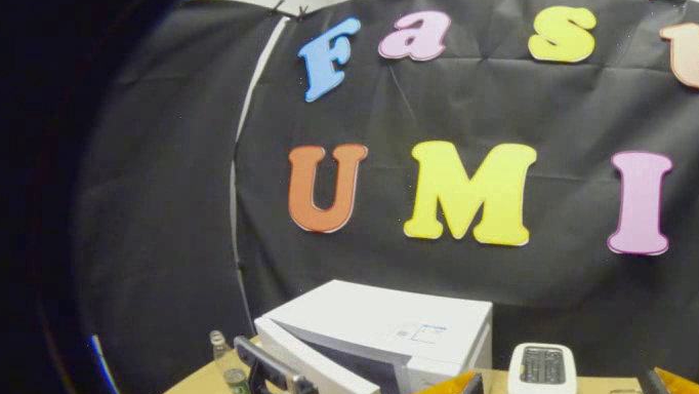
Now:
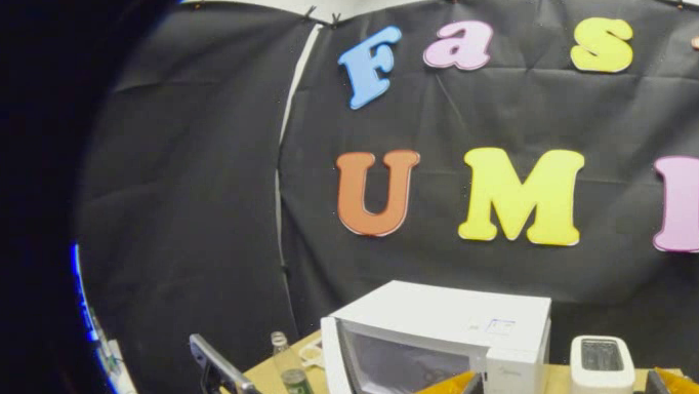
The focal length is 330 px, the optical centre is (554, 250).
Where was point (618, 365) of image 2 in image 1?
[560, 377]
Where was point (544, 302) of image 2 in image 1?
[483, 306]
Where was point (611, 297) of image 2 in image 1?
[562, 300]
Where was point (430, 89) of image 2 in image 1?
[383, 81]
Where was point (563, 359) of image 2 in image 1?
[505, 368]
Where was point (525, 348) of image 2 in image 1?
[448, 358]
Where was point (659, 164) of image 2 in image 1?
[617, 160]
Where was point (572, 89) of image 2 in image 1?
[527, 80]
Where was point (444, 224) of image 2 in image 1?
[390, 221]
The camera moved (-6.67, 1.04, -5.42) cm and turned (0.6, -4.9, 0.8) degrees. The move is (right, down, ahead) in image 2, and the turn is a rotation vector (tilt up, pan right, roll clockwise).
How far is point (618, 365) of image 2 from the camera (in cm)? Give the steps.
Same point in image 1: (560, 377)
Lens distortion: too large to triangulate
Depth by eye ≈ 62.5 cm
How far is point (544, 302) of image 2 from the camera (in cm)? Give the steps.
Same point in image 1: (483, 306)
Lens distortion: too large to triangulate
Depth by eye ≈ 72.8 cm
